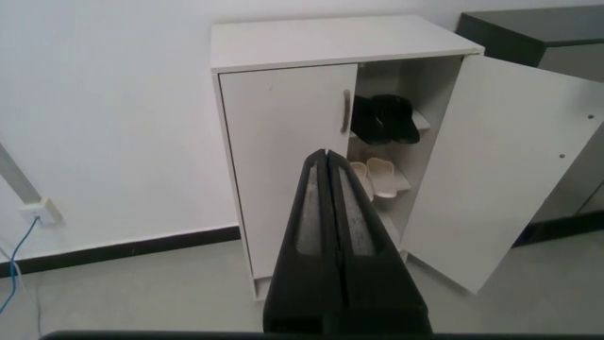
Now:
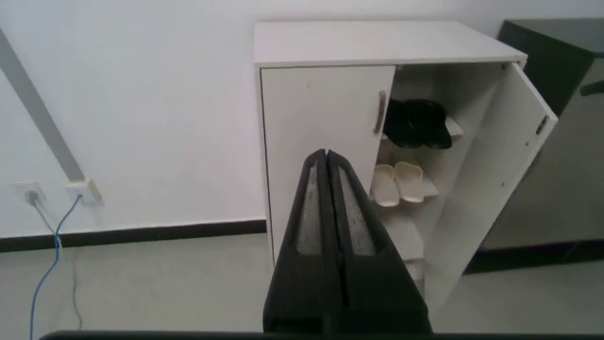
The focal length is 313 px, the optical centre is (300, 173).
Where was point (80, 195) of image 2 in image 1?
[38, 217]
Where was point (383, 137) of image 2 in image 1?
[352, 135]
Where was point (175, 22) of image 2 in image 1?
[126, 27]
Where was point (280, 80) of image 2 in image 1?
[241, 84]
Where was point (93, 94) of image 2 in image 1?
[42, 108]
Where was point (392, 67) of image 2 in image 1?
[354, 65]
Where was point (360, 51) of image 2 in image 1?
[321, 50]
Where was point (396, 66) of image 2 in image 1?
[359, 64]
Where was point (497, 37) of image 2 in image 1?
[455, 30]
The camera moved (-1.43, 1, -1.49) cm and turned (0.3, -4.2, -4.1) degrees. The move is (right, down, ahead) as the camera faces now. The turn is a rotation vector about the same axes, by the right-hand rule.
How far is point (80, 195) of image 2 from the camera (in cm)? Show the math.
Same point in image 1: (38, 217)
Lens distortion: small
With the camera's turn undone = (38, 217) rotated by (-0.3, 4.2, 4.1) degrees = (72, 199)
Parallax in x = 72 − 80 = -8 px, too small to triangulate
Estimated depth ≈ 93.1 cm
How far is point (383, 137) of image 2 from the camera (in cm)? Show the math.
Same point in image 1: (352, 135)
Lens distortion: small
With the camera's turn undone = (352, 135) rotated by (-0.3, 4.2, 4.1) degrees = (378, 141)
Parallax in x = 378 − 383 = -5 px, too small to triangulate
Estimated depth ≈ 69.5 cm
